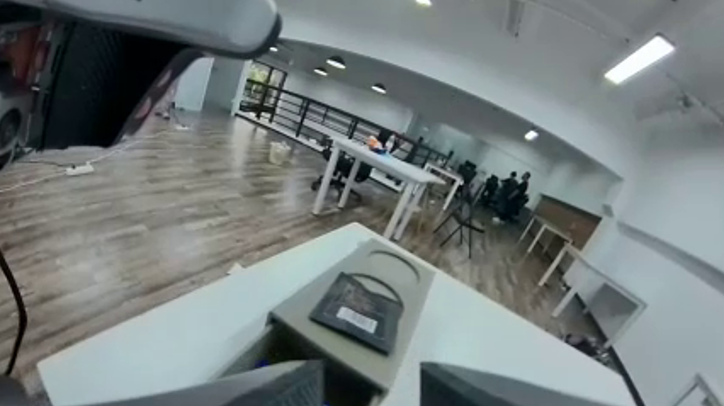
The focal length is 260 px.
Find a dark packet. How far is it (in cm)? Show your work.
Pixel: (361, 304)
Opposite edges: (325, 294), (396, 327)
Span in pixels = sqrt((396 - 325)**2 + (327 - 294)**2) = 78 px
Actual span ~ 7.3 cm
Depth = focal length * actual span / span in pixels = 260 * 7.3 / 78 = 24.3 cm
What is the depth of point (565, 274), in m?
3.862
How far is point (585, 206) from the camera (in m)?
4.210
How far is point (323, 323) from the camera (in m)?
0.202
